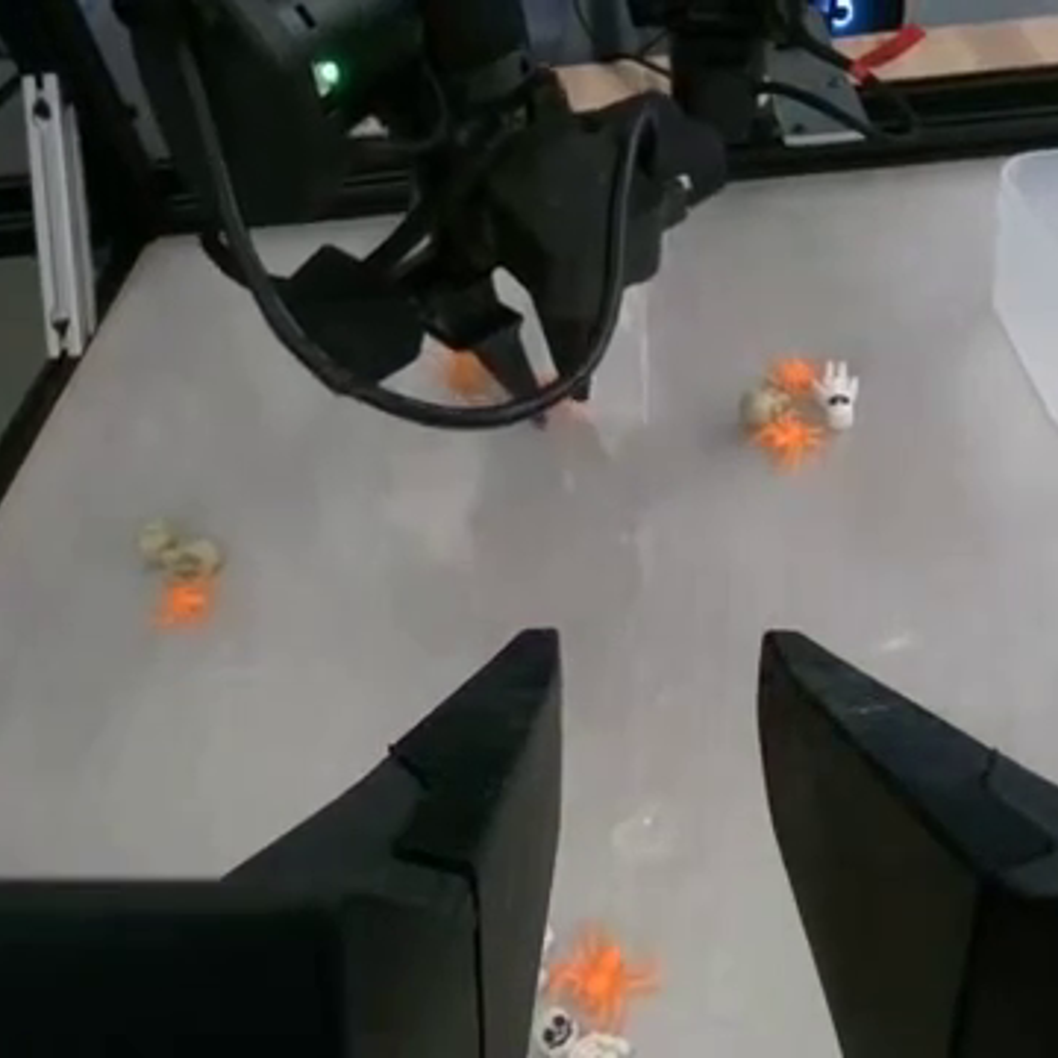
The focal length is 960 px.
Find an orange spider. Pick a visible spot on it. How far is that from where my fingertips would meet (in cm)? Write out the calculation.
Where the fingertips would meet: at (686, 688), depth ≈ 10.9 cm
Orange spider: at (592, 974), depth ≈ 27.6 cm
Ahead = object depth - fingertip depth = 27.6 - 10.9 = 16.7 cm
Right of the fingertips ≈ -1.1 cm
Down from the fingertips ≈ 11.2 cm
Total distance = √(ahead² + right² + down²) = √(16.7² + (-1.1)² + 11.2²) = 20.1 cm
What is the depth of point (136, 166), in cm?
56.7
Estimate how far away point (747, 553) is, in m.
0.374
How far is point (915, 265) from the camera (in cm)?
48.8
